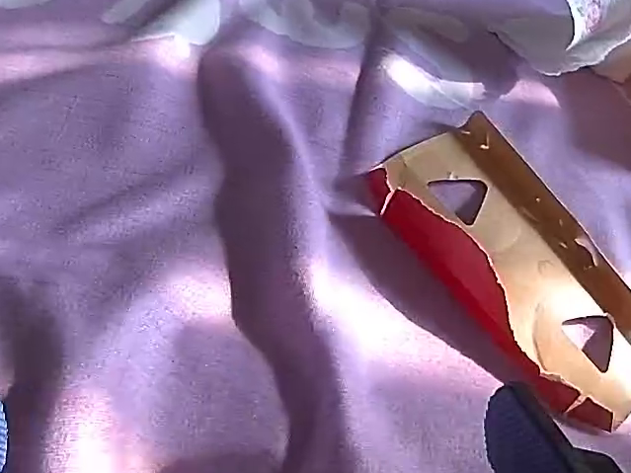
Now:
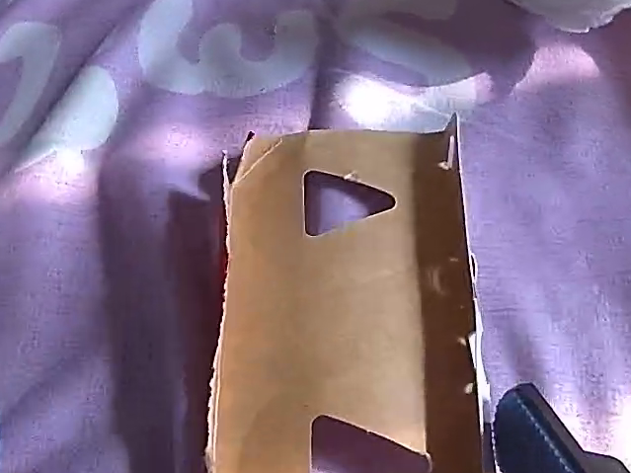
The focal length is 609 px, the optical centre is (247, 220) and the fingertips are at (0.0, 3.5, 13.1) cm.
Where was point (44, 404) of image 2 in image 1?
[141, 199]
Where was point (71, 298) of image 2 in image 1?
[172, 135]
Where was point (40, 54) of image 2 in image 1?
out of view
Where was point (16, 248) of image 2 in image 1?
[129, 91]
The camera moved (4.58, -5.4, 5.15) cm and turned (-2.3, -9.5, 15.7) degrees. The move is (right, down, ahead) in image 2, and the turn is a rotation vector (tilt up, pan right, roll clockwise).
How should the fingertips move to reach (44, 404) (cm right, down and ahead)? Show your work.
Match in image 1: (141, 199)
Lens distortion: large, but it has little effect on this depth
With the camera's turn undone = (141, 199) rotated by (2.3, 9.5, -15.7) degrees = (237, 191)
Parallax in y = 191 - 404 = -213 px
Pixels from centre = 191 - 220 = -29 px
Depth = (focal length * move down - pixels from centre * move ahead) / parallax = (609 * (-5.4) - (-29) * 5.15) / (-213) = (-3288.6 - (-149.35)) / (-213) = -3139.25 / (-213) = 14.7 cm
Right of the camera ≈ -5.3 cm
Down from the camera ≈ 4.8 cm
From the fingertips = (right, down, depth) - fingertips = (-5.3, 4.8, 14.7) - (0.0, 3.5, 13.1) = (-5.3, 1.3, 1.6) cm
Would the fingertips close on that exact spot? no
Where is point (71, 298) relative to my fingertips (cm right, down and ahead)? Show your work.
Match in image 1: (172, 135)
Lens distortion: small
With the camera's turn undone = (172, 135) rotated by (2.3, 9.5, -15.7) degrees = (249, 121)
Parallax in x = 249 - 71 = 178 px
Pixels from centre = 249 - 247 = 2 px
Depth = (focal length * move right - pixels from centre * move ahead) / parallax = (609 * 4.58 - 2 * 5.15) / 178 = (2789.22 - 10.3) / 178 = 2778.92 / 178 = 15.6 cm
Right of the camera ≈ -4.7 cm
Down from the camera ≈ 2.1 cm
From the fingertips = (right, down, depth) - fingertips = (-4.7, 2.1, 15.6) - (0.0, 3.5, 13.1) = (-4.7, -1.4, 2.5) cm
Would the fingertips close on that exact spot? no
